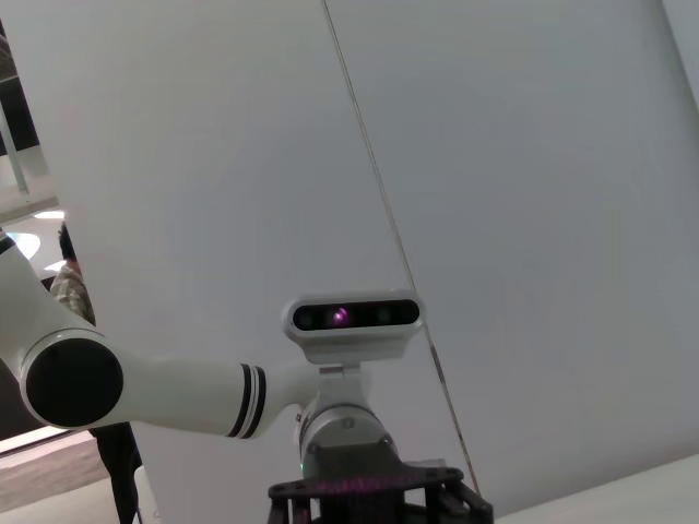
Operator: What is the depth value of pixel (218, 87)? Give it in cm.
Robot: 80.2 cm, roughly.
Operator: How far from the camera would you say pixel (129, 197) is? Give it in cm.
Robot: Approximately 81.4 cm.
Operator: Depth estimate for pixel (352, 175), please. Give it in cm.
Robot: 79.6 cm, roughly.
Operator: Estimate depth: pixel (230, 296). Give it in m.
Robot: It's about 0.810 m away.
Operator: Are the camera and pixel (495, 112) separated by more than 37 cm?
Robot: Yes.
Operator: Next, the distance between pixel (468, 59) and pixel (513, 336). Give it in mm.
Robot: About 333 mm.
